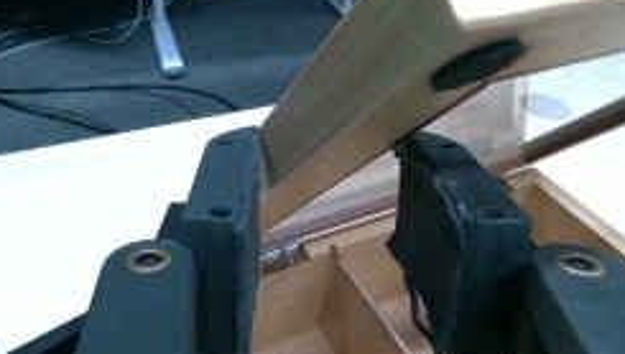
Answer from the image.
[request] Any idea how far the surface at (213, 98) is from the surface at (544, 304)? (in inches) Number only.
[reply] 65.6
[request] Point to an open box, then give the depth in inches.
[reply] (343, 352), 12.1 in
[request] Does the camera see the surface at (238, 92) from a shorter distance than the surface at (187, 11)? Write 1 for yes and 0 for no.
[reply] 1
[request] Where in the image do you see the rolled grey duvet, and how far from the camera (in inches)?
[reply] Not found.
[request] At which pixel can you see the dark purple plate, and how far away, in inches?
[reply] Not found.
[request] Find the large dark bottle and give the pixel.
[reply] Not in view.
